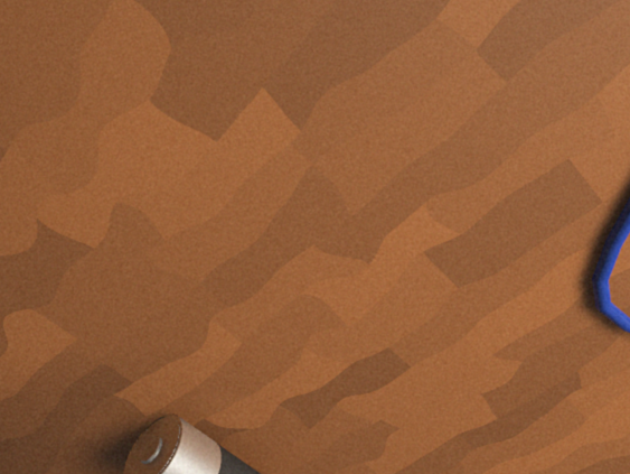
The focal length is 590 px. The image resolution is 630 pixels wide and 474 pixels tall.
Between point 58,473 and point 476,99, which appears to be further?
point 58,473

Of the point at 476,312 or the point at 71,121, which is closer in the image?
the point at 71,121

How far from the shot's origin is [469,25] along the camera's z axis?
0.417 feet

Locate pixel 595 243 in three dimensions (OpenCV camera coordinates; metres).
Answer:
(0.078, 0.002, 0.164)

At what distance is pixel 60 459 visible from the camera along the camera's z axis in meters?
0.212

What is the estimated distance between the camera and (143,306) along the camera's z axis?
171mm

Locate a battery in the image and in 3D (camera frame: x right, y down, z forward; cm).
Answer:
[190,467], at (-3.9, 7.2, 18.4)

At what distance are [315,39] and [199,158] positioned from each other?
4.0 cm

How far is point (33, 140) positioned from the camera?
0.139 metres

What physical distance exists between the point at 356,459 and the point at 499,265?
0.099 metres

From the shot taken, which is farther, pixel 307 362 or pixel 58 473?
pixel 58 473

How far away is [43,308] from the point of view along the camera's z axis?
0.170 metres

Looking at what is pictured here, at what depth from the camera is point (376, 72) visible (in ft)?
0.434

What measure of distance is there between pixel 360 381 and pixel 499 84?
0.345 feet

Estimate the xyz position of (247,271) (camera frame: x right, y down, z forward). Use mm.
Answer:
(-19, 10, 165)

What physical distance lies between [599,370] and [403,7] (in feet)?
0.457

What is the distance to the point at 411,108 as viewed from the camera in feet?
0.452

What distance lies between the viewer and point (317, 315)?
17.6cm
